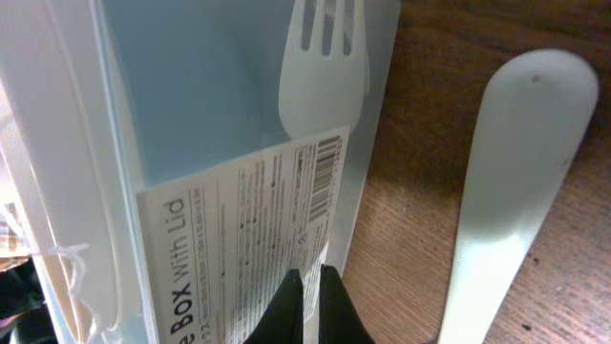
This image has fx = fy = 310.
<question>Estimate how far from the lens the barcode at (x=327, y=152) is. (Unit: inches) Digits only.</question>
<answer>3.7</answer>
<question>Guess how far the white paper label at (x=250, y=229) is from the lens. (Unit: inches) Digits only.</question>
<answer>3.2</answer>
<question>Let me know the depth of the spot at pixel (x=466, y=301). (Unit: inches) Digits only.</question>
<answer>4.0</answer>
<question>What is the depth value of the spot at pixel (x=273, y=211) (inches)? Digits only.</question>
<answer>3.4</answer>
